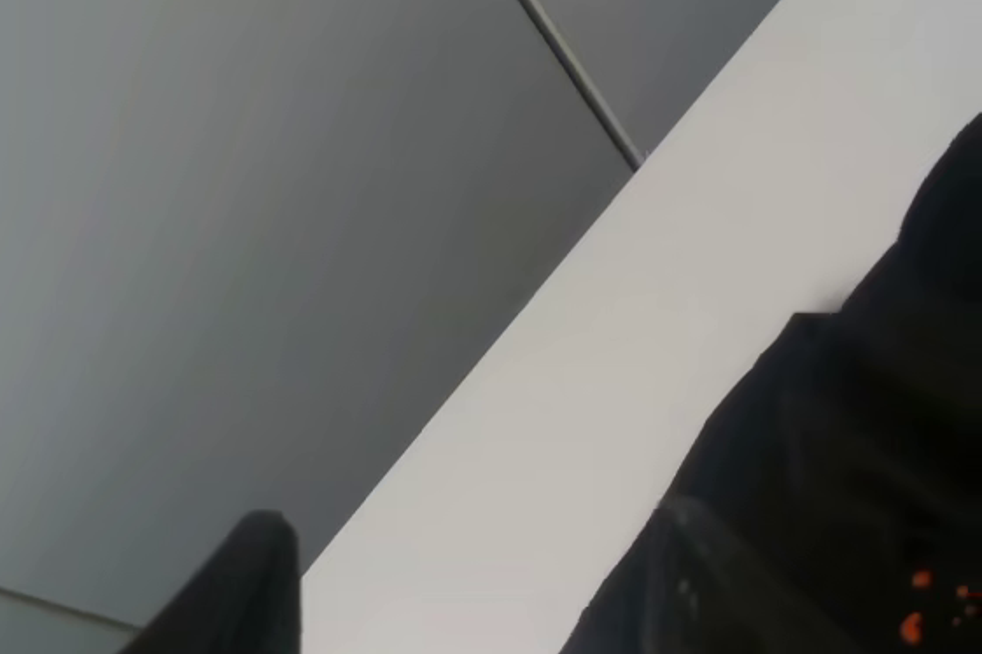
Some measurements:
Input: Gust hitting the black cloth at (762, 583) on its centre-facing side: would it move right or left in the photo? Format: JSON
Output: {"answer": "right"}
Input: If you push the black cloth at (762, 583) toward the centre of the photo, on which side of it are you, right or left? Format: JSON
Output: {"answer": "right"}
